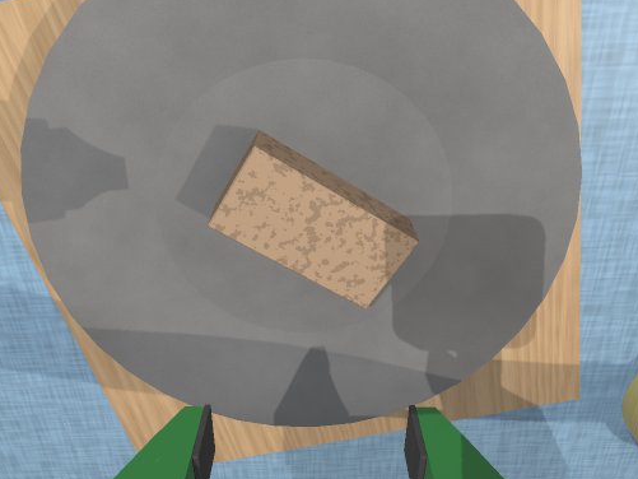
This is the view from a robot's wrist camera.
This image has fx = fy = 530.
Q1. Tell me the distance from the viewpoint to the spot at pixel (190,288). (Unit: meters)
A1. 0.271

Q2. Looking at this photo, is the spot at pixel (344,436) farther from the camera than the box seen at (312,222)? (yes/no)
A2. Yes

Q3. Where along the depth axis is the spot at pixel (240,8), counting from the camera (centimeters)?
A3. 20.5

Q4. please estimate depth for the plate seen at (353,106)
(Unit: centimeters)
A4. 23.1

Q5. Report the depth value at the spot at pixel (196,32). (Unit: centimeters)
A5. 20.9

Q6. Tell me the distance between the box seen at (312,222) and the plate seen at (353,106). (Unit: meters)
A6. 0.054

